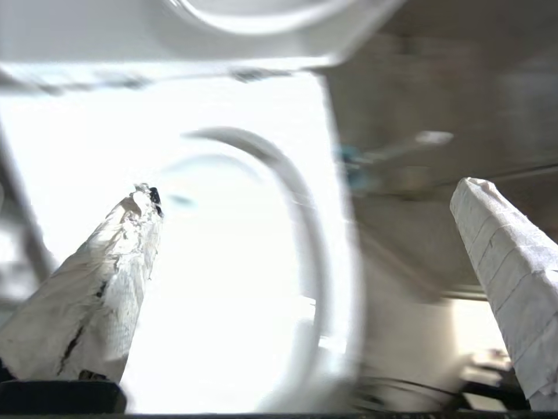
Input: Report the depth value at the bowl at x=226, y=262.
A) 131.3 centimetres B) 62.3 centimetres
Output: B)
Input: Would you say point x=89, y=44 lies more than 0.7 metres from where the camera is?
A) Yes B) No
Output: B)
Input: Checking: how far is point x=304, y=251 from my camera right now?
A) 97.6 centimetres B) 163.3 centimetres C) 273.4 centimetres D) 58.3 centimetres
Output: D)
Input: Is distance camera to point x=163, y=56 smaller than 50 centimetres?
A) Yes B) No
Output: A)
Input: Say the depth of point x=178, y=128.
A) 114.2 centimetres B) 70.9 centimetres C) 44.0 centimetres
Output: C)
